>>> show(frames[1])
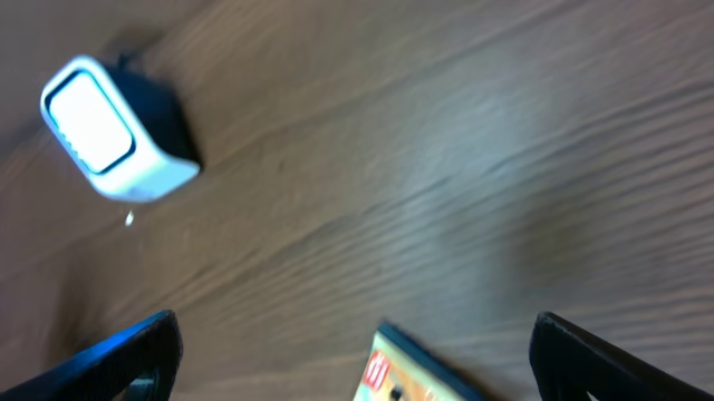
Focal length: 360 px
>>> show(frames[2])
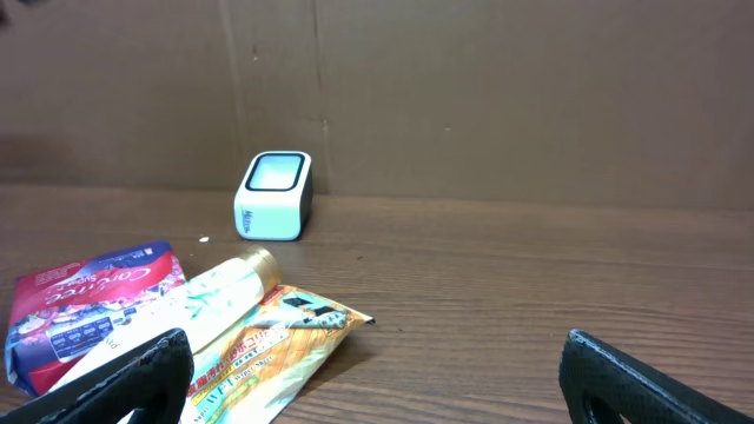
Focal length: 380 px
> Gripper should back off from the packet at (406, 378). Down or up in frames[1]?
up
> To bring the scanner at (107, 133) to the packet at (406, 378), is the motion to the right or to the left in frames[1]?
right
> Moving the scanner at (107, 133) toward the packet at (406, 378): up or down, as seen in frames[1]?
down
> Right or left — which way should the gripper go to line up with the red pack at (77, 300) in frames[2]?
left
